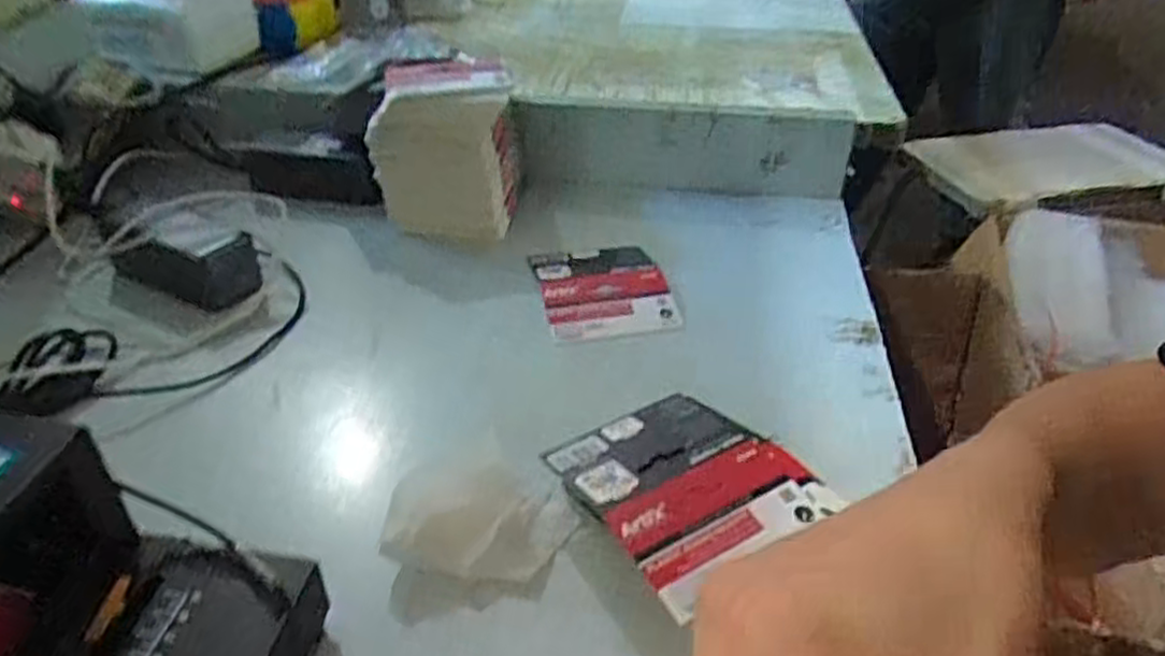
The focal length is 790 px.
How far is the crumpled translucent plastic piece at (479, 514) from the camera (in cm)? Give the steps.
Endpoints: (393, 492), (569, 536)
Real span ≈ 9.9 cm
Span in the image = √((569 - 393)² + (536 - 492)²) = 181 px
Depth = focal length · real span / span in the image = 790 · 9.9 / 181 = 43.2 cm
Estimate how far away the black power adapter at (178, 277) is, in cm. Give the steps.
Endpoints: (117, 273), (259, 261)
Real span ≈ 11.3 cm
Span in the image = √((259 - 117)² + (273 - 261)²) = 143 px
Depth = focal length · real span / span in the image = 790 · 11.3 / 143 = 62.4 cm
